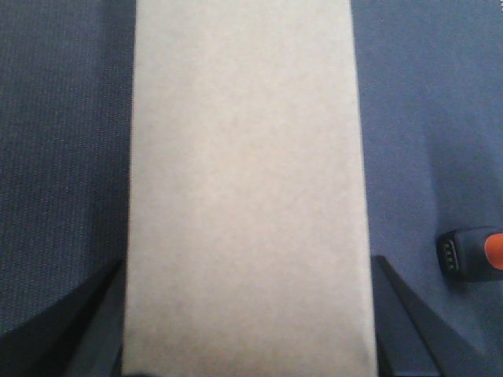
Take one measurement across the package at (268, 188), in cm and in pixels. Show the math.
True size ≈ 4.9 cm
Opposite edges: (130, 188), (364, 188)
Size in the image = 364 − 130 = 234 px
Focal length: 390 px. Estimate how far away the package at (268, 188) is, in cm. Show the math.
Distance from the camera = focal length × true size ÷ size in the image = 390 × 4.9 ÷ 234 = 8.2 cm
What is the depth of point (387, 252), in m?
0.34
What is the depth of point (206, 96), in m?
0.09
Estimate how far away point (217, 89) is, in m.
0.09
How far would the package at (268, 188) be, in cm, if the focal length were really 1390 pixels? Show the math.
Distance from the camera = focal length × true size ÷ size in the image = 1390 × 4.9 ÷ 234 = 29.1 cm
